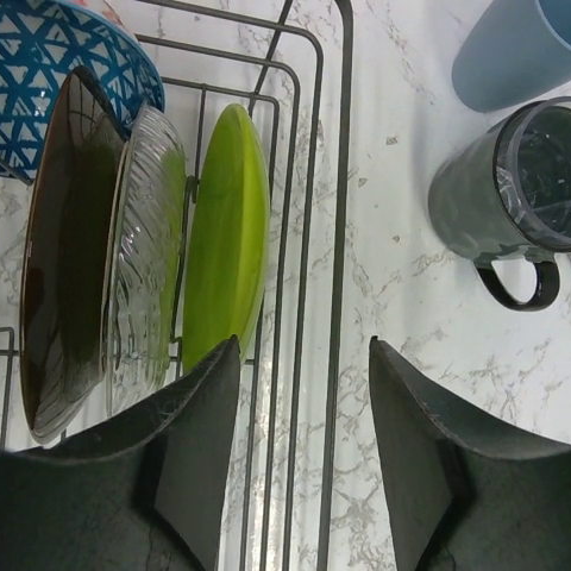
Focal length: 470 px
Input: If this image were displayed mirrored, would the part of the blue patterned bowl @ x=4, y=54 show up on the left or right half?
Output: right
Input: Which direction, left or right, do you sweep the dark grey mug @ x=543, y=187 to get it farther from the gripper, as the camera sees it?
Output: right
